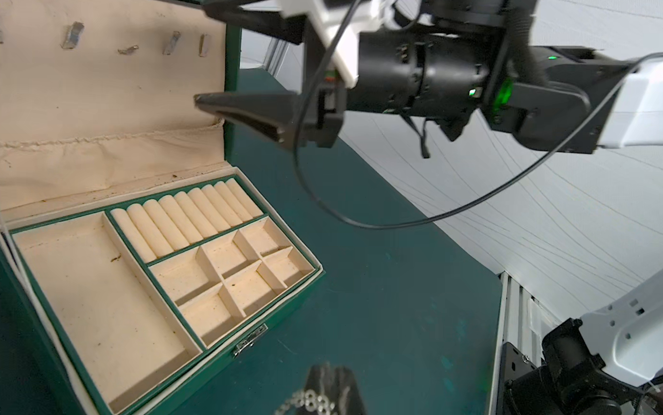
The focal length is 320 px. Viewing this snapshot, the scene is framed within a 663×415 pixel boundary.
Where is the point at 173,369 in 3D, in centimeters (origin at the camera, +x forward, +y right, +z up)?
(23.2, -11.3, -10.8)

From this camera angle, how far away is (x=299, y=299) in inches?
13.78

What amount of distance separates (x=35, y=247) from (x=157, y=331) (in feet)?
0.347

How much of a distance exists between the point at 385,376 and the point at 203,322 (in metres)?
0.226

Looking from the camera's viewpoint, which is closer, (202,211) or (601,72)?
(601,72)

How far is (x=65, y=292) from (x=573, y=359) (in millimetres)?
515

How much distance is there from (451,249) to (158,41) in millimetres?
595

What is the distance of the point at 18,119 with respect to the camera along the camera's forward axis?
0.717 feet

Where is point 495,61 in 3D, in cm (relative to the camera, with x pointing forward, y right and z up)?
(20.9, 10.8, 9.0)

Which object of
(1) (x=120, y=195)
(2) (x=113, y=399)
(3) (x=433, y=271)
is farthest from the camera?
(3) (x=433, y=271)

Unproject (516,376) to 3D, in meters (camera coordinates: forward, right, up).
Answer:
(0.486, 0.280, -0.238)

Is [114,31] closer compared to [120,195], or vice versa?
[114,31]

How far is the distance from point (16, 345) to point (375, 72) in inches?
12.55

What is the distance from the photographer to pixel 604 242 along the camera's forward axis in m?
0.597

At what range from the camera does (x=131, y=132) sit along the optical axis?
0.945 ft

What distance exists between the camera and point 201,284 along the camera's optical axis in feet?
0.943

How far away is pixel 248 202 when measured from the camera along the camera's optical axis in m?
0.380

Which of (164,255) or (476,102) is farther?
(164,255)

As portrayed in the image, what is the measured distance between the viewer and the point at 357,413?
74 millimetres

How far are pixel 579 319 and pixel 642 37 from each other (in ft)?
1.387

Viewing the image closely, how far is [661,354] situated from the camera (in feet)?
1.107

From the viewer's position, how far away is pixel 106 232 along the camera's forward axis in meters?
0.274

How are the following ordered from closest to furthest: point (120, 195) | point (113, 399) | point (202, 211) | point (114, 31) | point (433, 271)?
1. point (113, 399)
2. point (114, 31)
3. point (120, 195)
4. point (202, 211)
5. point (433, 271)
